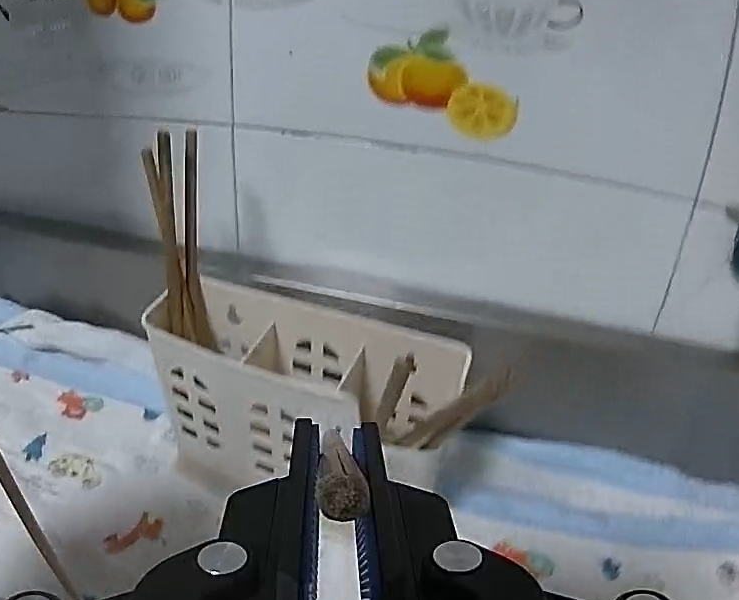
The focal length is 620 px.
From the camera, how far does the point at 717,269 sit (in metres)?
0.391

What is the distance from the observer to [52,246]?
505 mm

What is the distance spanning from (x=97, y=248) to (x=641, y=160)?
433mm

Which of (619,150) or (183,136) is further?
(183,136)

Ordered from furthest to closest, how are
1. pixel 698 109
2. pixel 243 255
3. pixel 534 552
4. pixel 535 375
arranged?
pixel 243 255, pixel 535 375, pixel 534 552, pixel 698 109

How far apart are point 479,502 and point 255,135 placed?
317 mm

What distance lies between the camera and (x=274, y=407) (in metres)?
0.348

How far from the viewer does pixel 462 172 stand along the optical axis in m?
0.408

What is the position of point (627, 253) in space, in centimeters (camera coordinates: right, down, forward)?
(18.2, -3.2, 40.6)

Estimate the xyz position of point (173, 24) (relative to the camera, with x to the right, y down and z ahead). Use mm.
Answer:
(-139, -199, 397)

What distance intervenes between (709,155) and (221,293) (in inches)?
13.32

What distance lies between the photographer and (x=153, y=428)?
0.473 meters

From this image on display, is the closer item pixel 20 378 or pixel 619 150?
pixel 619 150

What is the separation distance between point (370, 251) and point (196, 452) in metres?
0.195

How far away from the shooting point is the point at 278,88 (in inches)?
16.03

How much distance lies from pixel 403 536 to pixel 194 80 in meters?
0.406

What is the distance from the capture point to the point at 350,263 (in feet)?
1.540

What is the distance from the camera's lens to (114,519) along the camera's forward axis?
39.6cm

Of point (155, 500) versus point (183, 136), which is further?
point (183, 136)

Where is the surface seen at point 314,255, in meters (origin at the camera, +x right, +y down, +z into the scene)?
(-0.042, -0.034, 0.474)

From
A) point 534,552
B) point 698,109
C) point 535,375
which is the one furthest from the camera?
point 535,375

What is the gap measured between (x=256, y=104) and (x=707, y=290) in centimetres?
35.4

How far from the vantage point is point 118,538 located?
1.257 feet
